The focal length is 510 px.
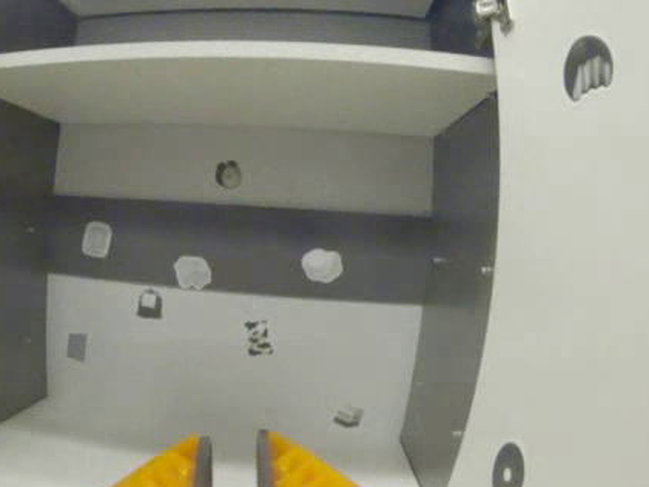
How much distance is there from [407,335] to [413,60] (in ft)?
1.273

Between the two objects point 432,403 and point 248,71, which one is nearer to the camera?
point 248,71

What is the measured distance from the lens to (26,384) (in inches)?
19.64

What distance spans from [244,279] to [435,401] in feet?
0.892

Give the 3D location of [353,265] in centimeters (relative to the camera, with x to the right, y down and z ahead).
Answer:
(3.6, 3.0, 58.6)

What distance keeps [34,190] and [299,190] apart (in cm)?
31.2

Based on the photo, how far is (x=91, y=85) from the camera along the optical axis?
1.215 ft

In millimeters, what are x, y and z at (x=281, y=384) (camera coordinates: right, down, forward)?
(-49, 199, 589)

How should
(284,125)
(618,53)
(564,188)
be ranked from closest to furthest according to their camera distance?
(618,53), (564,188), (284,125)

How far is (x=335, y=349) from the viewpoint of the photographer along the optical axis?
592 mm

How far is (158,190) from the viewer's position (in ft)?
1.835

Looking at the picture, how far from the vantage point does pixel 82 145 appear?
539 mm

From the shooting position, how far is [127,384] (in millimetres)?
566

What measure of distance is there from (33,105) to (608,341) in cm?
52.9

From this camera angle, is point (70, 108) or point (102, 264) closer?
point (70, 108)

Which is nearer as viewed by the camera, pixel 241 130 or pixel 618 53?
pixel 618 53

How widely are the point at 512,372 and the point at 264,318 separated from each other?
353 mm

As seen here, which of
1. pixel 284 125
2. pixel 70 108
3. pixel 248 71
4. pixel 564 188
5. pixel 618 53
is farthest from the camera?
pixel 284 125

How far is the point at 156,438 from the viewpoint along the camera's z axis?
53.9 cm

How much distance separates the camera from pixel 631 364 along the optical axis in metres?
0.171

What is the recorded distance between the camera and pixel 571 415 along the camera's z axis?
21.0 centimetres

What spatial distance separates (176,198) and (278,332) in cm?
22.1

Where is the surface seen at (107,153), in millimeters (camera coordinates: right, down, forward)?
(-261, -126, 546)
